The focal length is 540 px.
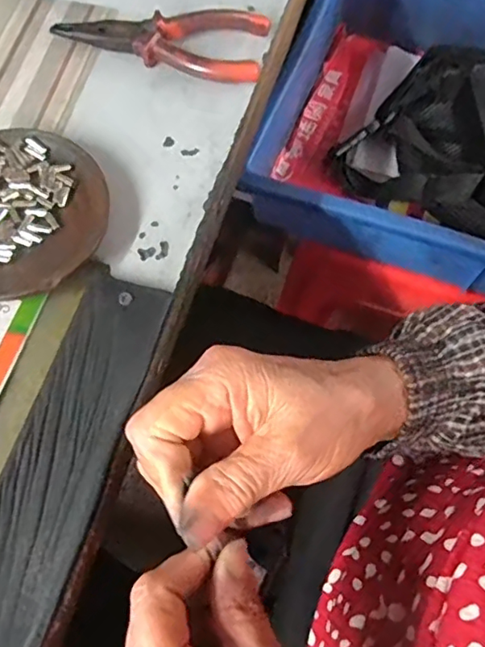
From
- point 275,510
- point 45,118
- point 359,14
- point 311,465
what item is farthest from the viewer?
point 359,14

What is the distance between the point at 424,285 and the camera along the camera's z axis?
0.51 m

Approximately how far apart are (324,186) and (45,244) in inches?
12.57

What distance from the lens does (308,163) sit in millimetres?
561

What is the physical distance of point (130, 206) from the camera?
0.34m

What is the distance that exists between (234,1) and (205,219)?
0.18m

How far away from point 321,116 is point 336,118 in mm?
16

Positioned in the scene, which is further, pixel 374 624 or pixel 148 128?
pixel 148 128

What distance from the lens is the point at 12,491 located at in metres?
0.26

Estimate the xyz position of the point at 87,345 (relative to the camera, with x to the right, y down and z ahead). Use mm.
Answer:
(-84, 12, 293)

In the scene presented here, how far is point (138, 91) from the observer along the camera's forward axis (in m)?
0.38

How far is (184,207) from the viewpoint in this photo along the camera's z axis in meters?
0.34

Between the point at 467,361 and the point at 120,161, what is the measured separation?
9.53 inches

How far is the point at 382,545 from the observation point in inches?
12.71

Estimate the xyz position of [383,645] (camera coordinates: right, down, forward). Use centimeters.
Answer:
(7.5, 17.2, 28.0)

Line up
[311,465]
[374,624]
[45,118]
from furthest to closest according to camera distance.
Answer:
1. [45,118]
2. [374,624]
3. [311,465]

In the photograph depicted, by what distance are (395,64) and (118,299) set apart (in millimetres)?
477

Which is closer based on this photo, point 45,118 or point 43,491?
point 43,491

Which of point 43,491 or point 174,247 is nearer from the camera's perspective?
point 43,491

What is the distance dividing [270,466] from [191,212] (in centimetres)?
18.6

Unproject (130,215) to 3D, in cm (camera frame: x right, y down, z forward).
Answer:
(-6.9, -6.6, 33.8)

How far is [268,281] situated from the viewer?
1.03m

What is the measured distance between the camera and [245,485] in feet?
0.66
